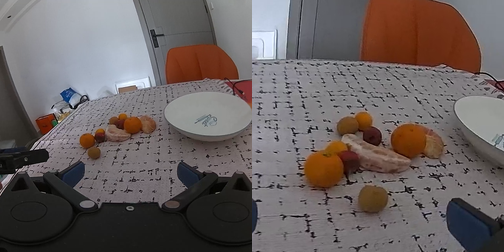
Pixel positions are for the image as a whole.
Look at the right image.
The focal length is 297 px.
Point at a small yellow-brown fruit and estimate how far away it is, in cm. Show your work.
Location: (373, 198)
Edge pixels: (357, 197), (388, 200)
Size in pixels = sqrt((388 - 357)**2 + (200 - 197)**2) = 31 px
True size ~ 2.9 cm
Depth = focal length * true size / size in pixels = 297 * 2.9 / 31 = 27.8 cm
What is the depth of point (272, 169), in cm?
30.5
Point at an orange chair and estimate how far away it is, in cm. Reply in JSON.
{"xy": [420, 32], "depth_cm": 96.3}
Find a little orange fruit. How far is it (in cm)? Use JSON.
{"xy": [363, 120], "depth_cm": 39.0}
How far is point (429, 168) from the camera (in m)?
0.34
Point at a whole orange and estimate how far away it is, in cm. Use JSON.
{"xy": [323, 169], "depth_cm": 28.2}
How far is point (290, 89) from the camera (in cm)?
48.6
